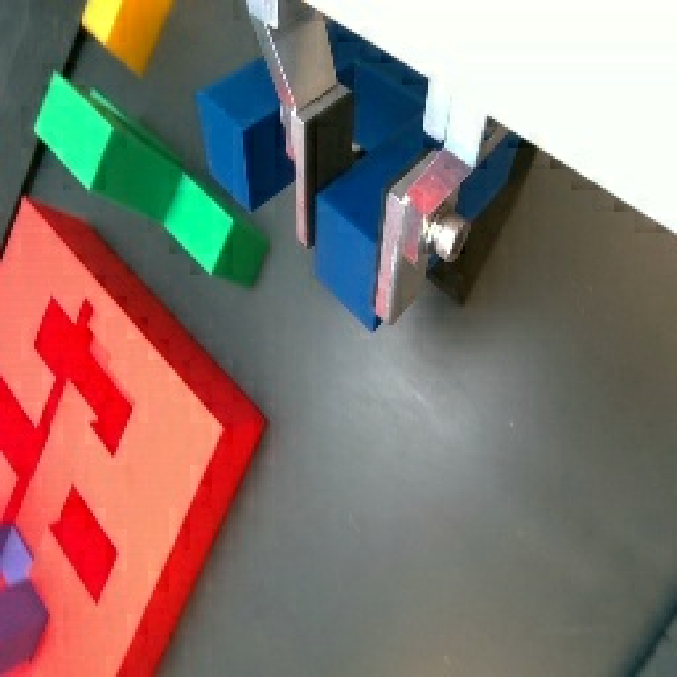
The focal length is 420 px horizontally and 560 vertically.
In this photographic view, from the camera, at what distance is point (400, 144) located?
0.164 meters

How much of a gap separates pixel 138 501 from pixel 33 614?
0.108 metres

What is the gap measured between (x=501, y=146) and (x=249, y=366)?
0.195 metres

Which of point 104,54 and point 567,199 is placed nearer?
point 567,199

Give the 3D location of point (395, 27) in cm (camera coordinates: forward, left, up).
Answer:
(8.0, -1.3, 4.6)

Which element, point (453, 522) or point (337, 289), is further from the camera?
point (453, 522)

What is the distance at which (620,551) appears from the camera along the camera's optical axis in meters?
0.212

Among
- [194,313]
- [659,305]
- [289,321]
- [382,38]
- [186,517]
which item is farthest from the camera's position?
[194,313]

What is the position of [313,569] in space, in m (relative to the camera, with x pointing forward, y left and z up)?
(0.273, 0.011, -0.113)

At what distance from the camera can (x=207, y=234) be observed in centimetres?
26.3

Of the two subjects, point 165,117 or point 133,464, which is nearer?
point 133,464

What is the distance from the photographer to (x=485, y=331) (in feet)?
0.793

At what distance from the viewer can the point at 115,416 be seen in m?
0.300

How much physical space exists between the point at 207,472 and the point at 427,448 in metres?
0.133

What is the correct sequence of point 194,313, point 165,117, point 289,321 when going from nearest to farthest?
point 289,321, point 194,313, point 165,117

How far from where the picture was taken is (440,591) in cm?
24.3

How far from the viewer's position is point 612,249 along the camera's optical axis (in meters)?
0.220

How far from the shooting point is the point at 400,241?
11.7 cm

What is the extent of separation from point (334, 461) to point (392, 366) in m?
0.061

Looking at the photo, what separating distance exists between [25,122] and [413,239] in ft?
1.410

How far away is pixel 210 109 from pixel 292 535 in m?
0.203

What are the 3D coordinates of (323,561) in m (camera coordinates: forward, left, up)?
(0.271, 0.004, -0.109)

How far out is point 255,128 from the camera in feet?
0.556
